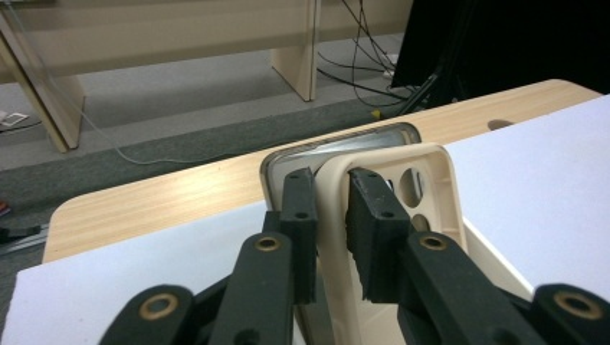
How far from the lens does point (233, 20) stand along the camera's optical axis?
1.360 meters

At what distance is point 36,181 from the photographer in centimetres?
125.6

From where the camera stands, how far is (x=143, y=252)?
24.5 centimetres

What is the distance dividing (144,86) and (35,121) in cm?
57.4

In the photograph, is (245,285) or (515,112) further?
(515,112)

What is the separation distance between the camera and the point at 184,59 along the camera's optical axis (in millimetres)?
1387

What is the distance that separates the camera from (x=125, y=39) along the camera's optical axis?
1.248 m

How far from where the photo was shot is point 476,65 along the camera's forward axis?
1.298m

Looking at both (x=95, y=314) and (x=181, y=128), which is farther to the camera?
(x=181, y=128)

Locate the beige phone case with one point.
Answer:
(402, 194)

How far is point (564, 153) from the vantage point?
0.361 meters

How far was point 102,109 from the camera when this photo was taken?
66.52 inches

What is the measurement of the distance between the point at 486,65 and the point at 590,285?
4.142 feet

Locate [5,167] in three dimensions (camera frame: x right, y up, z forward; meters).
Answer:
(-1.272, 0.024, 1.316)

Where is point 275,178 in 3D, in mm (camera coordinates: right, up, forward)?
(-10, -2, 110)

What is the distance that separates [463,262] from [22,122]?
6.923 feet

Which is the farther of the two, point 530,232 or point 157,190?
point 157,190

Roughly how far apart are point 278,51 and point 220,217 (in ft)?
6.093
